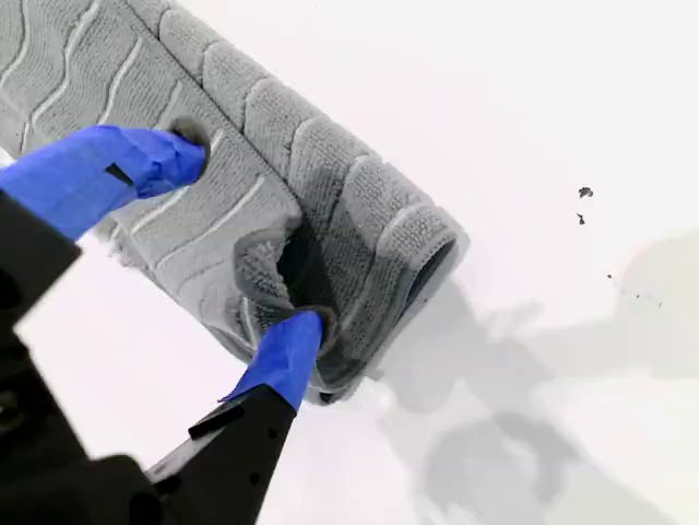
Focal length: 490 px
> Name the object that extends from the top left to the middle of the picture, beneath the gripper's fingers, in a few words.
a folded gray towel
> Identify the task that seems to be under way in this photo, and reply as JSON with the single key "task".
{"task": "folding a towel"}
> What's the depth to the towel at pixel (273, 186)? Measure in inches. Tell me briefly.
Maybe 6.7 inches.
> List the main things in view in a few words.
gray towel, blue-tipped gripper, white surface
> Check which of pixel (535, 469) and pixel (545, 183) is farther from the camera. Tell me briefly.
The more distant is pixel (535, 469).
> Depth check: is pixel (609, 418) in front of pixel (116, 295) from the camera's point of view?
Yes
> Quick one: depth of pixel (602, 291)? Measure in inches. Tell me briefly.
Around 6.5 inches.
